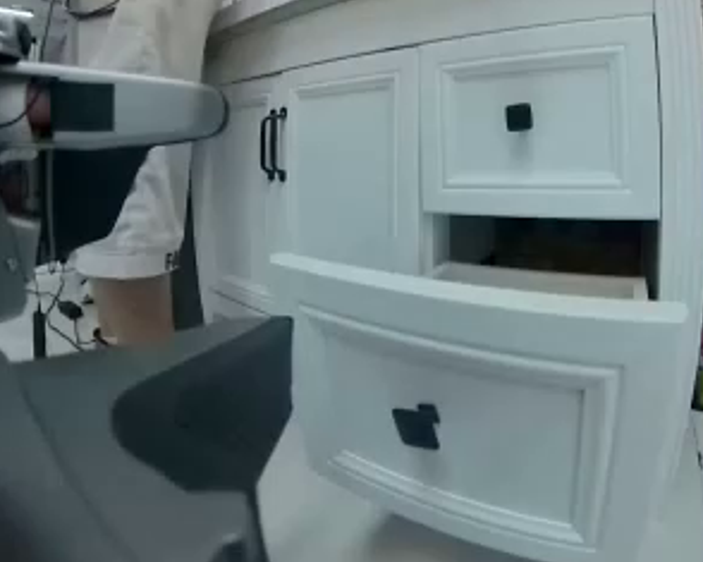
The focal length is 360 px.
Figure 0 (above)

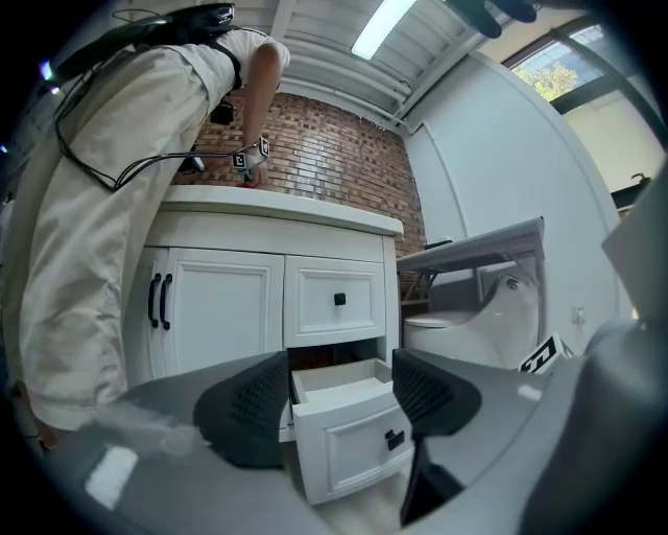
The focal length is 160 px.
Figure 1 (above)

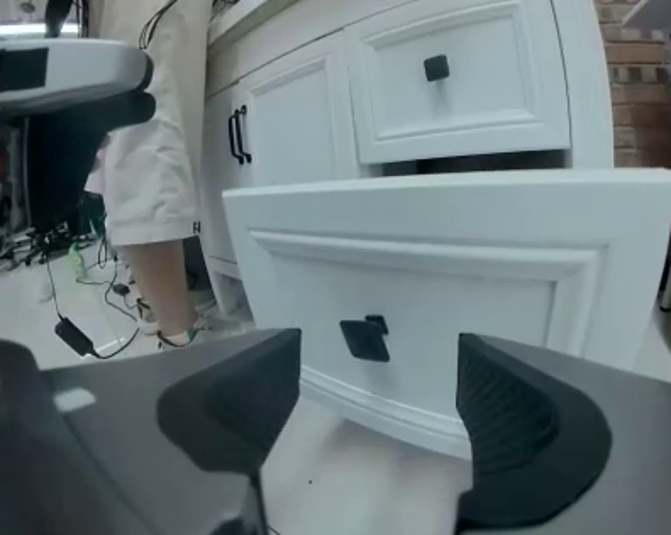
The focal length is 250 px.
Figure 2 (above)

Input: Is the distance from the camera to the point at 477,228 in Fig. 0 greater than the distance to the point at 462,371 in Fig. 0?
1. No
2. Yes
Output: 2.
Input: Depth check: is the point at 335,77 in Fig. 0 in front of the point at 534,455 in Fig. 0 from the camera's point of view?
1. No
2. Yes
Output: 1.
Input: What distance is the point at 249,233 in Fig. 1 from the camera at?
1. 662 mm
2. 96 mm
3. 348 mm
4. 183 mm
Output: 3.
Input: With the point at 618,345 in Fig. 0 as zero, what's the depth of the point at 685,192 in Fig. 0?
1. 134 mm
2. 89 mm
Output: 2.
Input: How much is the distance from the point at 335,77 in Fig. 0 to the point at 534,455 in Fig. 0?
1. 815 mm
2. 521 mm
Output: 2.
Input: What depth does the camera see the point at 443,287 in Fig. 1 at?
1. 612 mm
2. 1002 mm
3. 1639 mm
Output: 2.
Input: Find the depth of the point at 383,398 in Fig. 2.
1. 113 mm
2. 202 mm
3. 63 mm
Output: 2.
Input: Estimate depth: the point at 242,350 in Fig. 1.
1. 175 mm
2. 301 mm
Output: 2.
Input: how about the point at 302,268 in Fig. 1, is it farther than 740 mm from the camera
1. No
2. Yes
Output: 1.
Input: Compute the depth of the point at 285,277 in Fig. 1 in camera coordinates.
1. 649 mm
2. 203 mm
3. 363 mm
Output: 3.
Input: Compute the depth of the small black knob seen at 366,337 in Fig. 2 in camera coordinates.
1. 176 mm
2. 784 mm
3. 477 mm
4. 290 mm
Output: 1.
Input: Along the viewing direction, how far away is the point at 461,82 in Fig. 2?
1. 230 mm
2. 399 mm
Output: 1.
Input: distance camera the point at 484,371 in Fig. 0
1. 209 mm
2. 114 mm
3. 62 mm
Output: 1.
